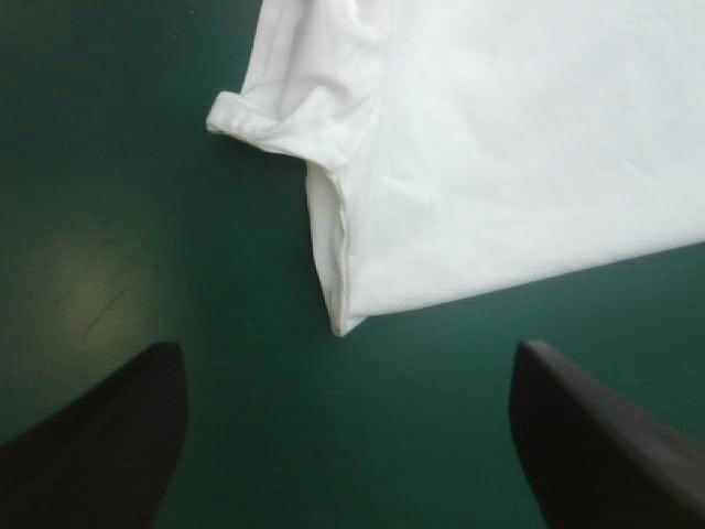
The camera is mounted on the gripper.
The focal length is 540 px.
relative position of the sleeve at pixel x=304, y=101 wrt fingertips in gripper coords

Left: 2.0 centimetres; up: 4.2 centimetres; forward: 15.2 centimetres

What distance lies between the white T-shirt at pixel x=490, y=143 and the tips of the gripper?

16.8 centimetres

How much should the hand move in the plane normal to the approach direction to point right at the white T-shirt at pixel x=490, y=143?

Right: 6.7 centimetres; up: 2.2 centimetres

